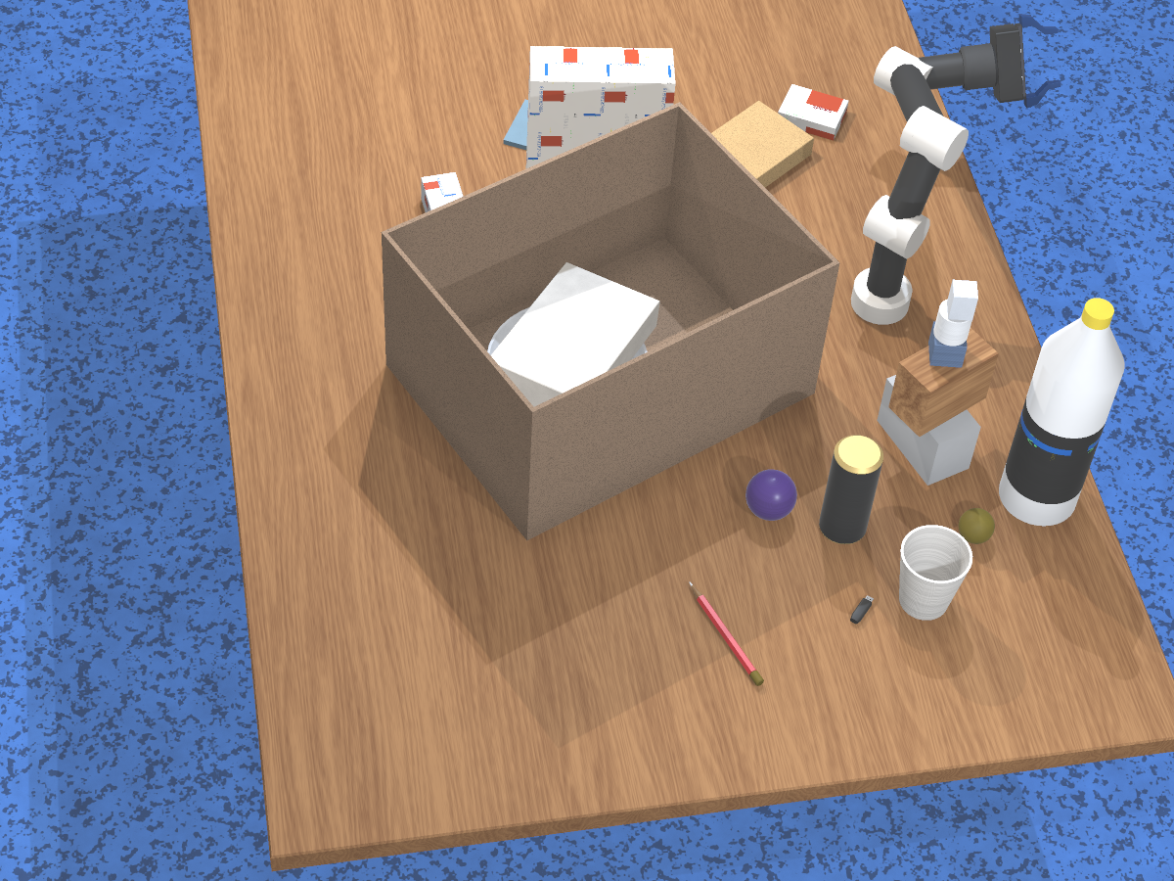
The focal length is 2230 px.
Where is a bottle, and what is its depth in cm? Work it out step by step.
Location: (1062, 418)
Edges: (1027, 398), (1105, 424)
Size in pixels = √((1105 − 1027)² + (424 − 398)²) = 82 px
Physical size ≈ 8.6 cm
Depth = focal length × physical size ÷ size in pixels = 2230 × 8.6 ÷ 82 = 233.9 cm
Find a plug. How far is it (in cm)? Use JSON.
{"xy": [861, 610], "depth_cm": 239.6}
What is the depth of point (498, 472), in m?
2.430
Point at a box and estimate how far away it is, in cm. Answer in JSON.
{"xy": [574, 334], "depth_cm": 251.8}
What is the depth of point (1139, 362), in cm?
365.8
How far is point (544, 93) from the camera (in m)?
2.628
